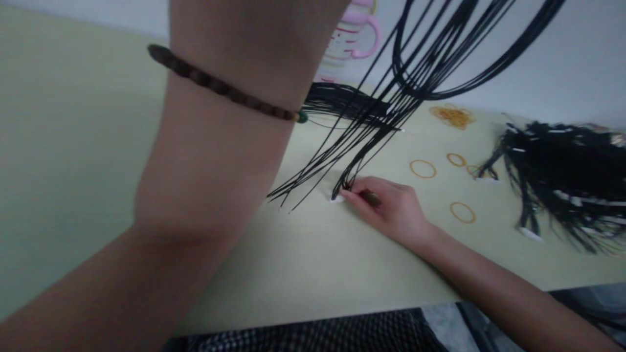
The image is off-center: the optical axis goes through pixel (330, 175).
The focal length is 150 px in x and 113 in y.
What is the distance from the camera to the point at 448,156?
1.078 ft

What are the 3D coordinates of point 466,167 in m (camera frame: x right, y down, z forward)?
(0.282, -0.022, 0.322)

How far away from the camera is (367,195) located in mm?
196

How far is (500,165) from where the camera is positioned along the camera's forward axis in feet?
1.16

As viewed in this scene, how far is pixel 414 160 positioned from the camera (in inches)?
11.55

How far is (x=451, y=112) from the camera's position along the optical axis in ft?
1.49

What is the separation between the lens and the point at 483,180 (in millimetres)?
308

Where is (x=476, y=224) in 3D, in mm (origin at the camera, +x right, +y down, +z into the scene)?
(227, 102, 241)

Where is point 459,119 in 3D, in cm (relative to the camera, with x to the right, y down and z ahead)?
(37.3, -21.3, 44.5)

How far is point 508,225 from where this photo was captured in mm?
252

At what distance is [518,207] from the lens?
280 mm

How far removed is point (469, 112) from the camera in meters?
0.50
